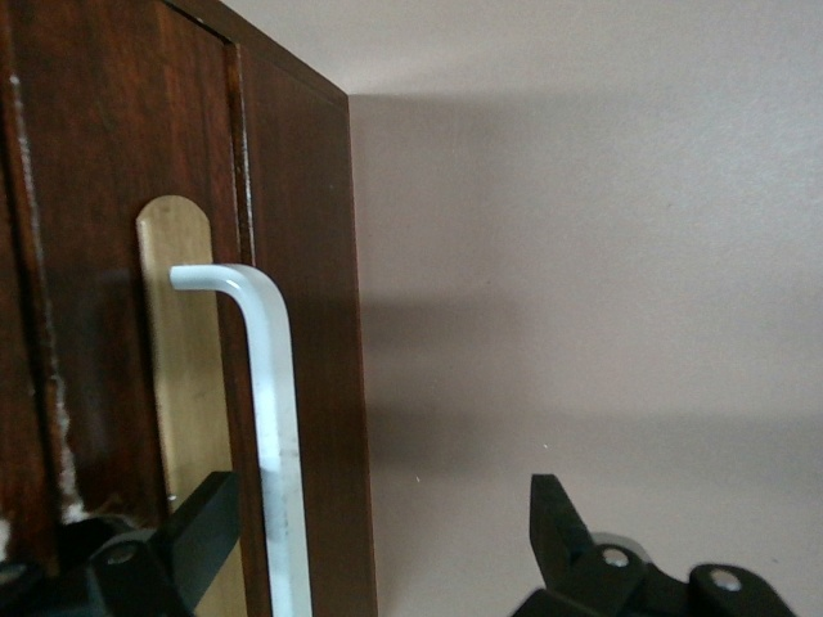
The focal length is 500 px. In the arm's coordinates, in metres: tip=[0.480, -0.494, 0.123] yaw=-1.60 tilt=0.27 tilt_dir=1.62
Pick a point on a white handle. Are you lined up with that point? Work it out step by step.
White handle: at (252, 289)
Spot straight below the gripper: (457, 396)
Offset right in the picture ≈ -0.028 m
Offset up in the picture ≈ 0.072 m
Picture right, in the arm's axes = (cos(yaw), sin(yaw)) = (cos(-1.60), sin(-1.60)) = (-0.029, -1.000)
Picture up, in the arm's axes = (-sin(yaw), cos(yaw)) = (1.000, -0.029)
Move = offset right * picture right + offset up * picture up = -0.028 * (-0.029, -1.000) + 0.072 * (1.000, -0.029) = (0.073, 0.026) m
Target = tip + move = (0.480, -0.494) + (0.073, 0.026) = (0.553, -0.468) m
Length of the move = sqrt(0.073^2 + 0.026^2) = 0.077 m
Lined up (within 0.02 m)? 0.077 >= 0.02, so no
